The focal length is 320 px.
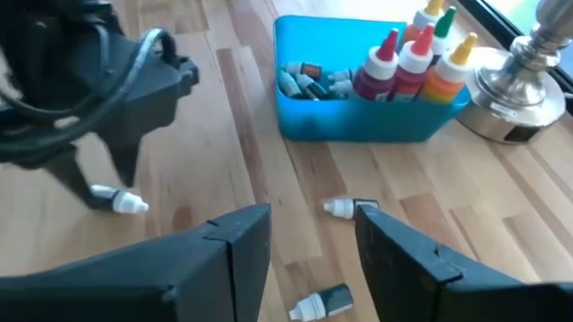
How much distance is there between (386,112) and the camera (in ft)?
0.987

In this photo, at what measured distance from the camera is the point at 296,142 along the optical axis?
0.340 meters

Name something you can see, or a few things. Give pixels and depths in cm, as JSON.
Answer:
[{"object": "blue tray", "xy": [362, 126], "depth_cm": 31.8}]

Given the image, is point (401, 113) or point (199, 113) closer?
point (401, 113)

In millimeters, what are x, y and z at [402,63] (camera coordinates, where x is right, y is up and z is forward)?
(104, 88, 290)

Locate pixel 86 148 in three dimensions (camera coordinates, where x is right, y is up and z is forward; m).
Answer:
(-0.195, 0.013, 0.313)

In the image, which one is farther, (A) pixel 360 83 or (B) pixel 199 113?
(B) pixel 199 113

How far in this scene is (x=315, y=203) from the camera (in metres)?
0.303

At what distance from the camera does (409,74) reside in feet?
0.949

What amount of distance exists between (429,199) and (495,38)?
0.328 meters

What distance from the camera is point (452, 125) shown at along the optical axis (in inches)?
14.76

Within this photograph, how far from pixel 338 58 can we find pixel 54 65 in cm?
29.1

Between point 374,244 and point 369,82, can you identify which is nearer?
point 374,244

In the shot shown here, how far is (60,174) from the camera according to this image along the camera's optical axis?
220 mm

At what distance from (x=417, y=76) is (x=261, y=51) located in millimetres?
207

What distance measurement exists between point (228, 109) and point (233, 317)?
31.4 centimetres

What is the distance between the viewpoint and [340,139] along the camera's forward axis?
0.337 meters

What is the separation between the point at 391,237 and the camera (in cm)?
7.8
